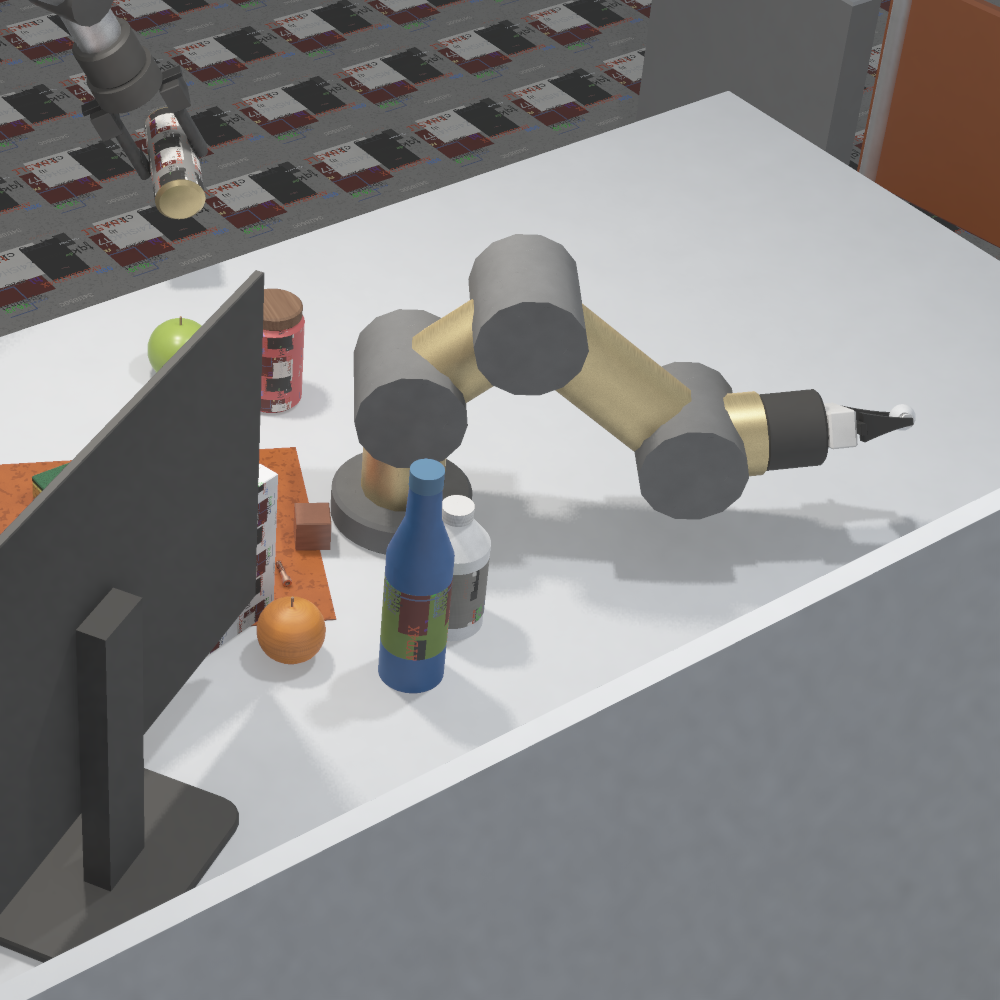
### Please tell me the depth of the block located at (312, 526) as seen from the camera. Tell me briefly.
Maybe 2.33 m.

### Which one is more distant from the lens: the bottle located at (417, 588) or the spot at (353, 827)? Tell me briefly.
The bottle located at (417, 588), by depth.

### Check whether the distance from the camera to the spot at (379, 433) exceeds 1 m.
yep

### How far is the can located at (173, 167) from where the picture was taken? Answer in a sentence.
I'd say 2.59 m.

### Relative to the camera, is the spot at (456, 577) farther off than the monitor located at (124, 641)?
yep

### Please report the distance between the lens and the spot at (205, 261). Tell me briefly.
Around 4.25 m.

